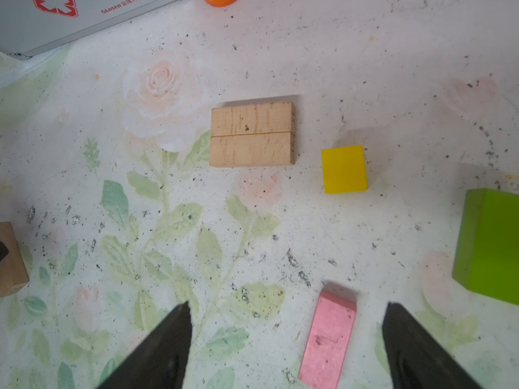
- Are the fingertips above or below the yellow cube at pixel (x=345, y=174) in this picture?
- below
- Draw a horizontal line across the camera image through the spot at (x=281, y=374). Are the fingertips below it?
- no
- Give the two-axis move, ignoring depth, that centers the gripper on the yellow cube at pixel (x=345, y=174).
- right: 4.3 centimetres / up: 0.1 centimetres
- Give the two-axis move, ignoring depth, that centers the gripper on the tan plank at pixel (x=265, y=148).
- left: 1.6 centimetres / up: 0.3 centimetres
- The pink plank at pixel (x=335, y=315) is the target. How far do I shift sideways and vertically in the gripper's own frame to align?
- right: 3.7 centimetres / down: 8.8 centimetres
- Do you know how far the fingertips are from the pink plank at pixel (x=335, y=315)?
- 11.5 centimetres
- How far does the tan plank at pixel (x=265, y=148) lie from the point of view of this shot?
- 21.8 centimetres
